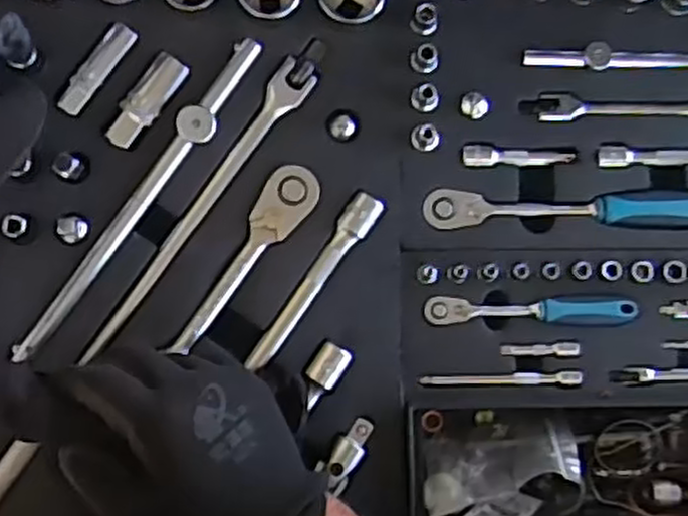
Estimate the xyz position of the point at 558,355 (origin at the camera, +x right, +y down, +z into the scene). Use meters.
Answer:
(0.135, 0.062, 0.484)

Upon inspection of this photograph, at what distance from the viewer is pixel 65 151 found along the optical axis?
48.0 cm

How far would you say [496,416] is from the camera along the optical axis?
504 millimetres

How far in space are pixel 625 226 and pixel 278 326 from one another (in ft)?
0.761

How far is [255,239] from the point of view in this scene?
1.588ft

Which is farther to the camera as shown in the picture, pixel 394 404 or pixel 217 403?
pixel 394 404

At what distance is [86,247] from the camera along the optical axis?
1.576 feet

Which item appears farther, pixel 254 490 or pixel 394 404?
pixel 394 404

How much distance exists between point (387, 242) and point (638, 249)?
0.162 m

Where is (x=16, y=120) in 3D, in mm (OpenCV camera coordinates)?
(-175, -73, 417)

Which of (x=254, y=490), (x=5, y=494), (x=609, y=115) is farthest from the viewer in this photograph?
(x=609, y=115)

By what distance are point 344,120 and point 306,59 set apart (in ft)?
0.154

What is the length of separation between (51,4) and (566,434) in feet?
1.379

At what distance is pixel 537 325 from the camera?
48.7cm

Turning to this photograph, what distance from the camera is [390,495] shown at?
1.513ft

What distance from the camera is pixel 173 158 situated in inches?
19.29

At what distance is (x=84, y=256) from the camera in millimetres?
480

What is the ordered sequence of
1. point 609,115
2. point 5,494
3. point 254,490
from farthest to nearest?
point 609,115
point 5,494
point 254,490

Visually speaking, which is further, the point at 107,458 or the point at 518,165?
the point at 518,165

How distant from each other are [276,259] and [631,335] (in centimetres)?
23.0

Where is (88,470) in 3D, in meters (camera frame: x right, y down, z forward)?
(-0.133, 0.111, 0.402)

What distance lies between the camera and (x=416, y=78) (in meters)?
0.507

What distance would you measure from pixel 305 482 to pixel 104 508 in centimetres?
10.5
